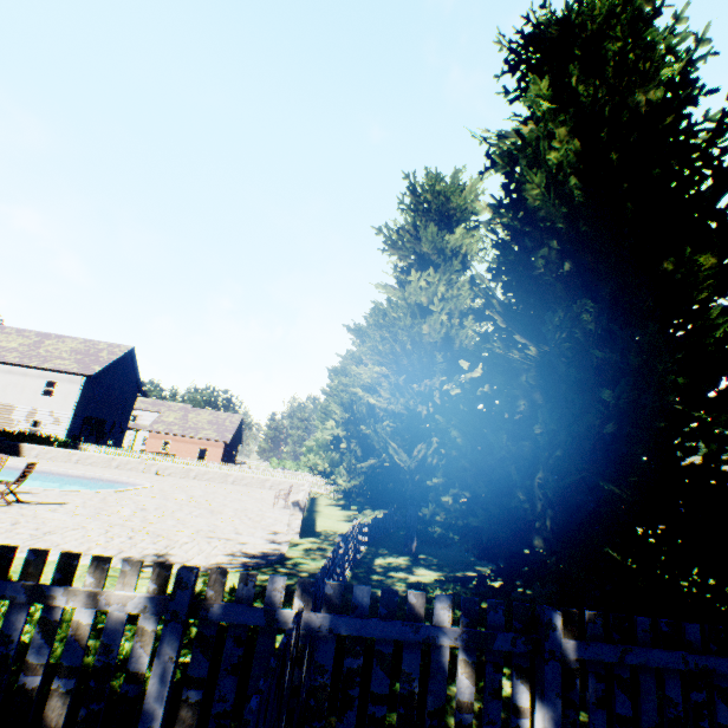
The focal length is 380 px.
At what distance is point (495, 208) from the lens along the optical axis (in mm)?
6470

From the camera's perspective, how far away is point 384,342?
12.3 metres

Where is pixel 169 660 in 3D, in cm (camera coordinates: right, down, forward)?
(-125, 191, 248)

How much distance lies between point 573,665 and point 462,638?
0.90 metres

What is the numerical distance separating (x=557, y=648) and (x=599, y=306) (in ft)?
11.5

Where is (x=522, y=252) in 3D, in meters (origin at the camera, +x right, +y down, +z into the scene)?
(2.79, -1.96, 6.56)

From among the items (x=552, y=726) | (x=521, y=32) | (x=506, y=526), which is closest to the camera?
(x=552, y=726)

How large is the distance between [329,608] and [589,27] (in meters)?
9.74

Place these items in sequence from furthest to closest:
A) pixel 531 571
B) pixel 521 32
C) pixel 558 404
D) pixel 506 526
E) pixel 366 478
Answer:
pixel 366 478 > pixel 521 32 > pixel 558 404 > pixel 531 571 > pixel 506 526

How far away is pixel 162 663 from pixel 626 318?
641 cm

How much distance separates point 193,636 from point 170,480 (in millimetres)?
20835

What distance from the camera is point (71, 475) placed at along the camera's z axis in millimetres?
20257

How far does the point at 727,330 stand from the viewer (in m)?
4.41

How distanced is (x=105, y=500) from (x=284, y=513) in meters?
6.38

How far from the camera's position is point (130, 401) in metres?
42.7

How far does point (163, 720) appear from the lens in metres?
2.45

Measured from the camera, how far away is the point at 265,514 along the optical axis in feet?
48.8

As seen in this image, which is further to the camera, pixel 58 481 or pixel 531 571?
pixel 58 481

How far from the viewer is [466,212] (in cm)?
1311

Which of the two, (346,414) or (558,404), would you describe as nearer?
(558,404)

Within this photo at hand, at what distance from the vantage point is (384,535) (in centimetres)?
1418

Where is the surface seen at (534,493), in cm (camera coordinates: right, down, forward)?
(206, 155, 454)

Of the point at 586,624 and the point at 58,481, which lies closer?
the point at 586,624
